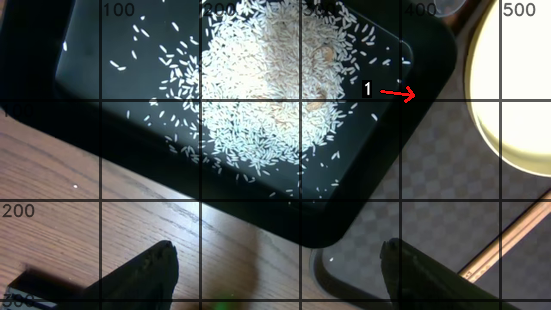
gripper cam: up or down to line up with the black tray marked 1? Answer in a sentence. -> To point right at the black tray marked 1, the image-frame shift for the gripper is up.
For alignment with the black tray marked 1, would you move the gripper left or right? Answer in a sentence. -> Aligning the TCP with the black tray marked 1 requires a shift to the right.
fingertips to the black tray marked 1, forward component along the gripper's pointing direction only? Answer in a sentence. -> The approach-axis offset between the TCP and the black tray marked 1 is 145 millimetres.
